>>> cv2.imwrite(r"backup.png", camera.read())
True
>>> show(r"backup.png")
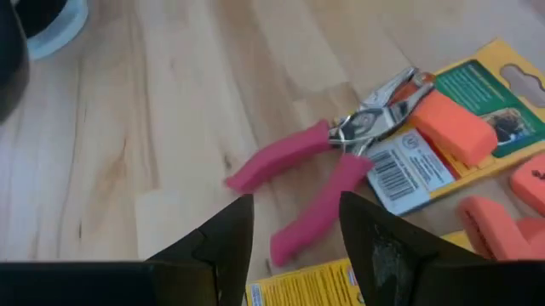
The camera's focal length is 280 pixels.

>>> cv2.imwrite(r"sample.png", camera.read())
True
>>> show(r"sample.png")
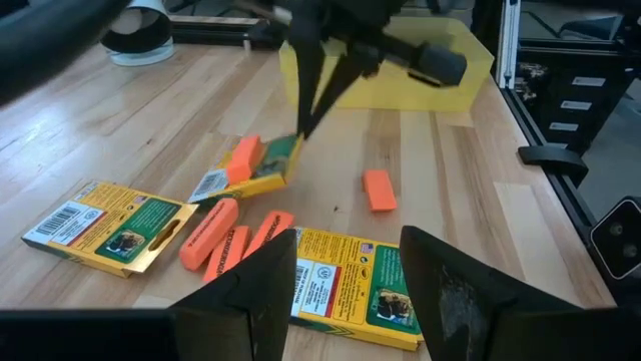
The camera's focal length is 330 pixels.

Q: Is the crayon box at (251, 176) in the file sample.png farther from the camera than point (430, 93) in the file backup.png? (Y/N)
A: Y.
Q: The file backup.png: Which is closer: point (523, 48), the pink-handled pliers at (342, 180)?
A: The pink-handled pliers at (342, 180).
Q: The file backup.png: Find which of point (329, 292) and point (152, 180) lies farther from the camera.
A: Point (152, 180).
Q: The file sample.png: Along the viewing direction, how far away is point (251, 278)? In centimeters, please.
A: 6.8 cm.
